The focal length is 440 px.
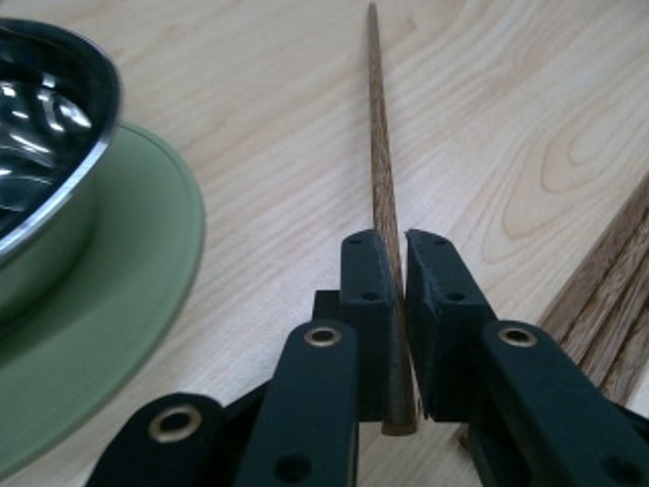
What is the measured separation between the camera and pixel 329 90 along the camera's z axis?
0.213m

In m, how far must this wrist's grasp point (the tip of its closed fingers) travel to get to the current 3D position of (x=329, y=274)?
0.039

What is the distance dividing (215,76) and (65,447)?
0.573 ft

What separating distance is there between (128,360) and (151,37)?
0.647 ft

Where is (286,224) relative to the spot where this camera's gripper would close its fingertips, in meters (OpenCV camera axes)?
(-0.030, -0.015, 0.051)

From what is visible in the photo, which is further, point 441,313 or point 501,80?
point 501,80

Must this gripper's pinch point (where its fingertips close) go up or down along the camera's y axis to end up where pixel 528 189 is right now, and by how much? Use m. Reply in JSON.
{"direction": "up", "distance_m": 0.029}

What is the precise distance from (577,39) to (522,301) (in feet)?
0.585

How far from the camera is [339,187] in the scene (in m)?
0.173

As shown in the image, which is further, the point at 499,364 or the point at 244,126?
the point at 244,126

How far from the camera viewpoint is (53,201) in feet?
0.338

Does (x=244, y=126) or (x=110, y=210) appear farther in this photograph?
(x=244, y=126)

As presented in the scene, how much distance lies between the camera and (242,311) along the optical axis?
14.2 centimetres

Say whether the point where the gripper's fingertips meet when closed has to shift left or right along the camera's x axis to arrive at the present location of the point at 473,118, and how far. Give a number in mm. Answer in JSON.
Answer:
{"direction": "right", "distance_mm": 52}

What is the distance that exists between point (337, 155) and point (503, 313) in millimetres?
92

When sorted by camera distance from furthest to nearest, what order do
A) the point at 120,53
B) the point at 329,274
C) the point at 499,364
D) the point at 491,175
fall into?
the point at 120,53, the point at 491,175, the point at 329,274, the point at 499,364

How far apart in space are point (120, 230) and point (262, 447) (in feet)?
0.421

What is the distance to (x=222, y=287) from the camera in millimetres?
149

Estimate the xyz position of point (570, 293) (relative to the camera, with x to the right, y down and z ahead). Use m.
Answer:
(0.078, 0.016, 0.135)

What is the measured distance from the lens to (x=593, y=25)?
24.1 centimetres

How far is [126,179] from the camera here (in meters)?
0.174

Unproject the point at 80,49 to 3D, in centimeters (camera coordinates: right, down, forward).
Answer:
(-7.8, -6.2, 14.5)

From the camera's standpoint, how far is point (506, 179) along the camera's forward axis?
0.171m

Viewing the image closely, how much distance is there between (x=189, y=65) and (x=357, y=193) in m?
0.126

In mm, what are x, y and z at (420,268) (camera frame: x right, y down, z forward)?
(20, 5, 90)

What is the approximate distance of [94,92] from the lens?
0.439ft

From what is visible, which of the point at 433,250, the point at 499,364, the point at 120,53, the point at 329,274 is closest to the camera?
the point at 499,364
